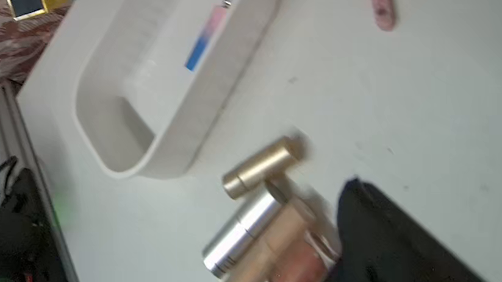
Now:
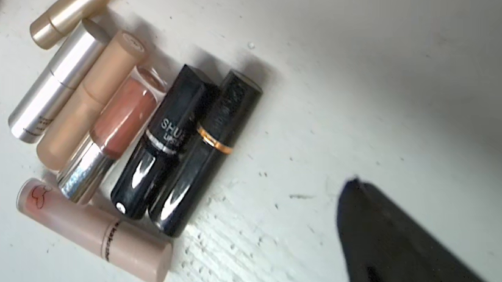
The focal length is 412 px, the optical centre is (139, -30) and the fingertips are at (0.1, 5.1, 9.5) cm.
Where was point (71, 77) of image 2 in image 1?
[254, 228]
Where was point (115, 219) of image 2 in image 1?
out of view
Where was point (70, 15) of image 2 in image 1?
[254, 174]
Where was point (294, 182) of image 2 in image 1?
out of view
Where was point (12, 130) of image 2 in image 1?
[205, 262]
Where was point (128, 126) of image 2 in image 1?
out of view
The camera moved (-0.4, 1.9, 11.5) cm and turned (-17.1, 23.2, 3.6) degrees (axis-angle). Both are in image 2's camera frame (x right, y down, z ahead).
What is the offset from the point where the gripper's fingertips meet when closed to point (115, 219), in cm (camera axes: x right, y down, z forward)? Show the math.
Match in image 1: out of view, so can't triangulate
Depth ~ 21.4 cm
Right of the camera ~ -1.3 cm
Down from the camera ~ 12.1 cm
From the fingertips = (right, down, depth) - fingertips = (-1.3, 12.1, 21.4) - (0.1, 5.1, 9.5) = (-1.4, 7.0, 11.9) cm
Between the fingers? no
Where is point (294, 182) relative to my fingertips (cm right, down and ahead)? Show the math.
Match in image 1: out of view, so can't triangulate
Depth ~ 19.1 cm
Right of the camera ~ 7.2 cm
Down from the camera ~ 9.2 cm
From the fingertips = (right, down, depth) - fingertips = (7.2, 9.2, 19.1) - (0.1, 5.1, 9.5) = (7.1, 4.1, 9.6) cm
Between the fingers? no
